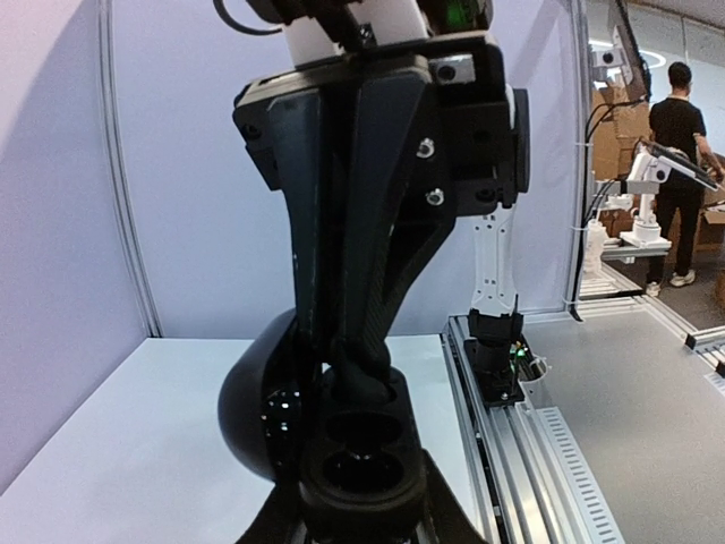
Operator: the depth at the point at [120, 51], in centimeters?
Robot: Looks like 67.4 centimeters.
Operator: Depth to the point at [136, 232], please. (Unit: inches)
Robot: 32.2 inches, roughly.
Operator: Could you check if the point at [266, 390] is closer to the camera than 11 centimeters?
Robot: Yes
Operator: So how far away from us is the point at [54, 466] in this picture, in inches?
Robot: Roughly 16.9 inches.
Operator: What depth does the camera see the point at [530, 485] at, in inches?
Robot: 15.8 inches, roughly.
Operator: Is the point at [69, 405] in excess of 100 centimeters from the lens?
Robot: No
